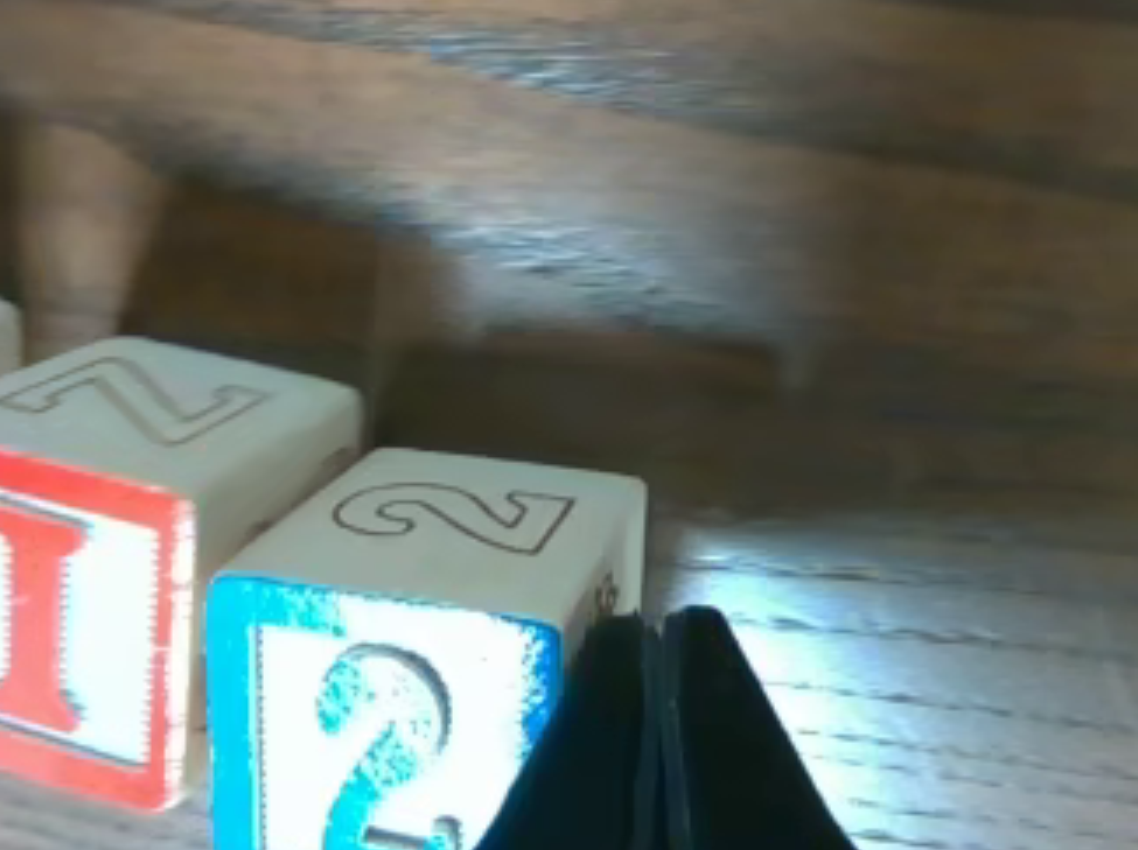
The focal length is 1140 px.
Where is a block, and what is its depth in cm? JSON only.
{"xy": [82, 480], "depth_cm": 8.9}
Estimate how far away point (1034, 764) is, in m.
0.109
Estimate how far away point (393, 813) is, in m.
0.089
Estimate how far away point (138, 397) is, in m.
0.105
